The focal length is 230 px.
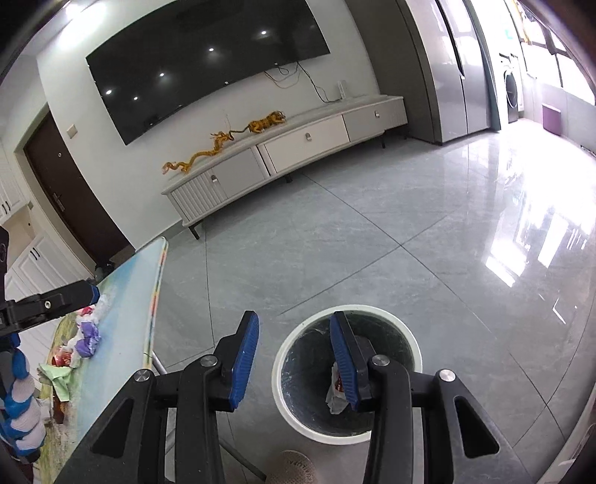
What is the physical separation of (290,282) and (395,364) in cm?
81.3

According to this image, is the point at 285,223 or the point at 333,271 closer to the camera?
the point at 333,271

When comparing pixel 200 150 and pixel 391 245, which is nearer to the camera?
pixel 391 245

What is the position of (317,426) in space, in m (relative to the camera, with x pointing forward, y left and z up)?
(0.307, -0.039, -0.278)

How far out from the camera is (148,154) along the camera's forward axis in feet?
4.024

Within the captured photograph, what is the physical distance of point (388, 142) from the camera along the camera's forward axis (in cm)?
156.6

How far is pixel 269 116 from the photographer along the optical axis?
1.289 metres

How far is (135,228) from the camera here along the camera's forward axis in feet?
4.900

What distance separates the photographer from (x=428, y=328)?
562 mm

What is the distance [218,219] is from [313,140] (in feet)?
2.740

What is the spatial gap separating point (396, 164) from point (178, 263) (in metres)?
1.521

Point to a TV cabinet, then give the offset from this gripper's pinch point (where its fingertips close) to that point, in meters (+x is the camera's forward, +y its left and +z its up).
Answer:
(298,149), offset (1.208, -0.025, 0.734)

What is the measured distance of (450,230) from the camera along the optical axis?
773mm

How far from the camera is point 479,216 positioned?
0.760 meters

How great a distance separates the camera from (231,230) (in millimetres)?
1345

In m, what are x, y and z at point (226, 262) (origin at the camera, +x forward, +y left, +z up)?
(1.128, 0.345, -0.016)

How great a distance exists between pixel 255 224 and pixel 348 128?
0.901m

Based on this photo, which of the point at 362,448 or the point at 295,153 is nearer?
the point at 362,448
